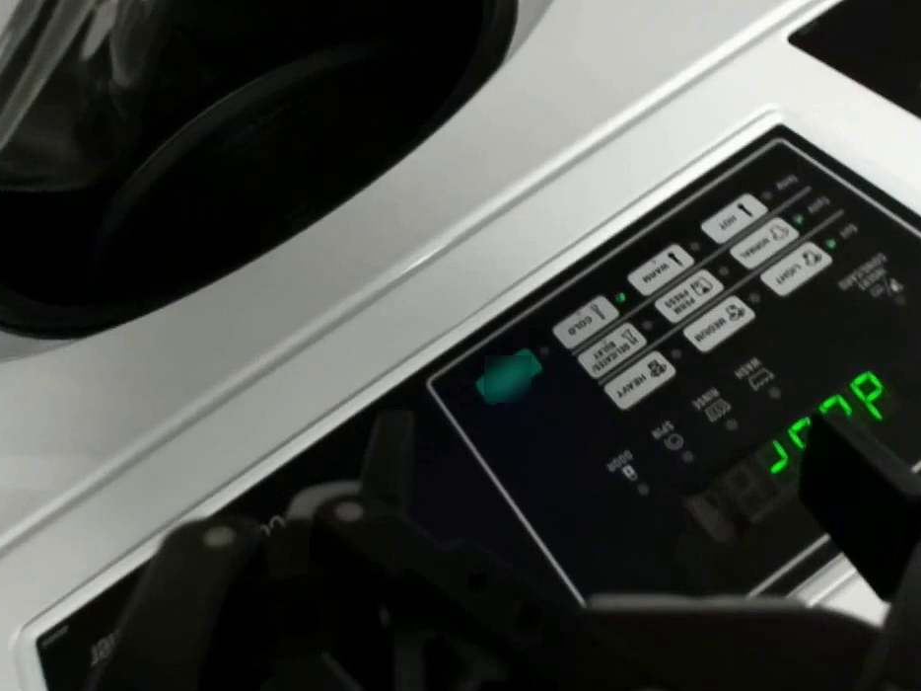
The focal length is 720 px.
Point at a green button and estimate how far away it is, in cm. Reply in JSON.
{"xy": [510, 377], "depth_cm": 25.8}
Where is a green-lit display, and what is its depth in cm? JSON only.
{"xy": [868, 397], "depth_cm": 22.6}
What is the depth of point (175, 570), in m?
0.100
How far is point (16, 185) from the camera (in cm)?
41.5
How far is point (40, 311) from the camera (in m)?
0.423
